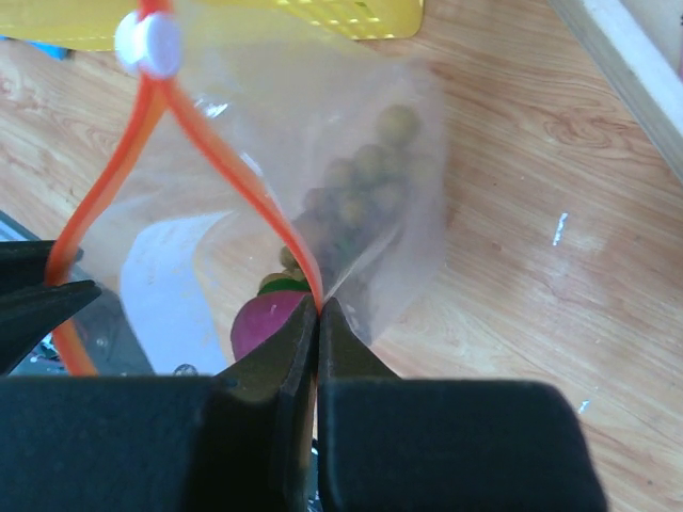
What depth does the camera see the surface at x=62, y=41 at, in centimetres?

Maybe 39.6 cm.

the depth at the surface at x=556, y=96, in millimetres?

Estimated at 302 mm.

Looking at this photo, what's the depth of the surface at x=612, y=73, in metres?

The depth is 0.271 m.

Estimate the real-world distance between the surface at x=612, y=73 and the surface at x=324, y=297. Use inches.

Straight line: 10.5 in.

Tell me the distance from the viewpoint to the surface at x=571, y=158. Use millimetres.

Estimated at 304 mm.

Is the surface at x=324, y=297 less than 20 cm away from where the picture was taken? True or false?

True.

